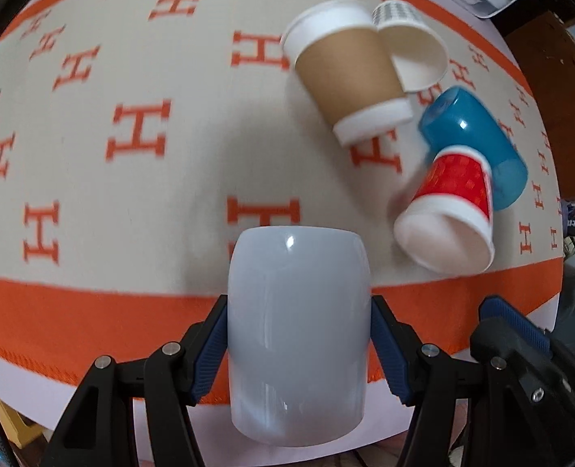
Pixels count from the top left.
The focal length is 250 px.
**Question:** In the actual world, the surface at column 348, row 360 is how far from the surface at column 142, row 215?
A. 13.8 centimeters
B. 1.8 centimeters
C. 7.0 centimeters
D. 3.5 centimeters
**Answer:** A. 13.8 centimeters

**Question:** Taking 20 centimeters as the threshold, is the surface at column 348, row 360 beyond it from the camera?
A. No
B. Yes
**Answer:** A. No

**Question:** Distance, the surface at column 493, row 346 to the surface at column 228, row 133?
A. 18.1 centimeters
B. 5.0 centimeters
C. 9.5 centimeters
D. 34.3 centimeters
**Answer:** A. 18.1 centimeters

**Question:** is the surface at column 225, row 312 nearer to camera compared to the surface at column 88, row 281
A. Yes
B. No
**Answer:** A. Yes

**Question:** Identify the one closer to the camera: the surface at column 493, row 346 or the surface at column 228, row 133.
A. the surface at column 228, row 133
B. the surface at column 493, row 346
**Answer:** B. the surface at column 493, row 346

**Question:** i need the depth for the surface at column 142, row 215
A. 34.8 centimeters
B. 21.8 centimeters
C. 13.6 centimeters
**Answer:** C. 13.6 centimeters

**Question:** The surface at column 412, row 342 is how far from the camera?
A. 14.9 centimeters
B. 7.8 centimeters
**Answer:** B. 7.8 centimeters

